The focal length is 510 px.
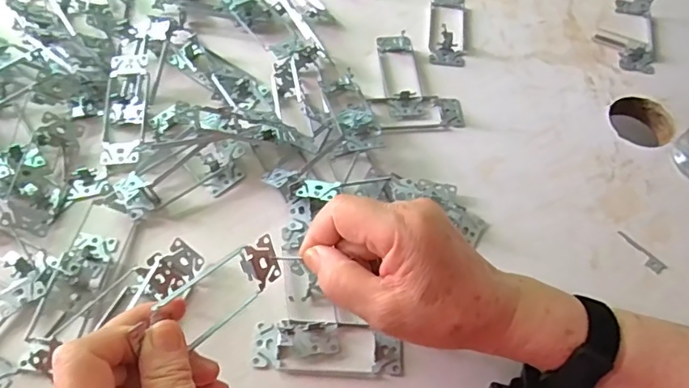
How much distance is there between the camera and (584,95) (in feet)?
1.621

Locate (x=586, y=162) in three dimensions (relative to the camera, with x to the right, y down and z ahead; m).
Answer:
(0.215, -0.028, 0.456)

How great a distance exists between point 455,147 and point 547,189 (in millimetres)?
87

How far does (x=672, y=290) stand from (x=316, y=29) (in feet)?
1.311

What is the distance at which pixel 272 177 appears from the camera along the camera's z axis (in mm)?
425

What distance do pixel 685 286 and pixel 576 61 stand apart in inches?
9.33

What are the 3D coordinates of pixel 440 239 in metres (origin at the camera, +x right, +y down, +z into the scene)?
(0.054, 0.025, 0.285)

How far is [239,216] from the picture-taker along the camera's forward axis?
425mm

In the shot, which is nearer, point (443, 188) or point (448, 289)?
point (448, 289)

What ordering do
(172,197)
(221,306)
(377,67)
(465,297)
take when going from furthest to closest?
(377,67) → (172,197) → (221,306) → (465,297)

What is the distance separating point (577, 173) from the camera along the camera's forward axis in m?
0.448

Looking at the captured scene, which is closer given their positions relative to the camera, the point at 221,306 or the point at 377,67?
the point at 221,306

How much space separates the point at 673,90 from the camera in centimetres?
49.2

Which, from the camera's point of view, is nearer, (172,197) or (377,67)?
(172,197)

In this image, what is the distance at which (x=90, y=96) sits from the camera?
0.475 meters

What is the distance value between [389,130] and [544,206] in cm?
15.0

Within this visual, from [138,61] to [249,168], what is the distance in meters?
0.143

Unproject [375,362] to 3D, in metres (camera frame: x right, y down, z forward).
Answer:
(0.022, 0.119, 0.362)

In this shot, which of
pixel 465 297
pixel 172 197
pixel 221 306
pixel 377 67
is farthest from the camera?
pixel 377 67

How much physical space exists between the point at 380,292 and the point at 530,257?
0.593 feet

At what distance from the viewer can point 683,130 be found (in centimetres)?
46.8

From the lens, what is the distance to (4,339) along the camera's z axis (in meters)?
0.370

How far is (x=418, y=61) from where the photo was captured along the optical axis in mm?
515
